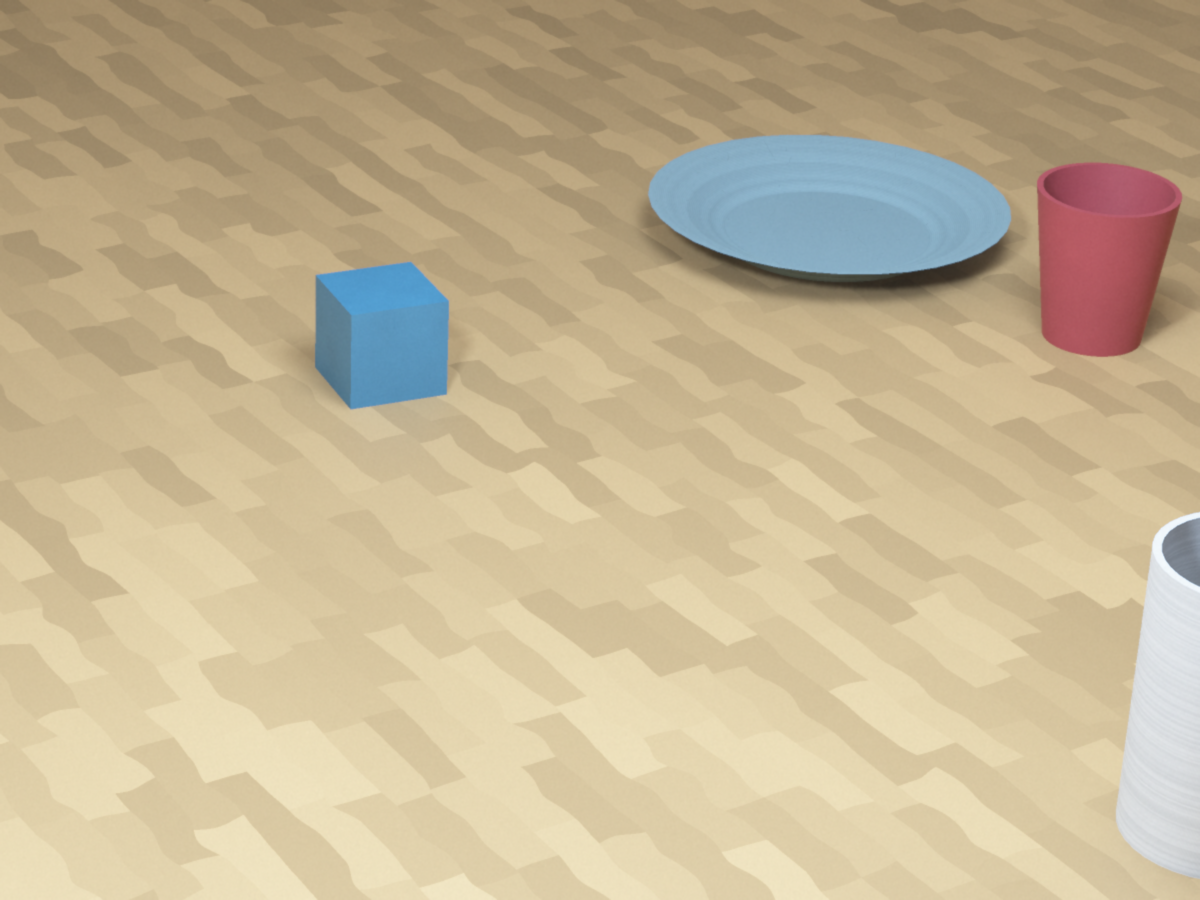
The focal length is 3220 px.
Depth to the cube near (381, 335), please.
4.7 feet
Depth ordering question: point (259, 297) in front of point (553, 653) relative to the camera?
no
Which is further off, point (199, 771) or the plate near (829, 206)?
the plate near (829, 206)
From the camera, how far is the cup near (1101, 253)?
4.9 feet
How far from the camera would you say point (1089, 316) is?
5.0 feet
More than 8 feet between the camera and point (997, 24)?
no
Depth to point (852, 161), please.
5.6 feet
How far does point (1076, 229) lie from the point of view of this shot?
4.9 feet
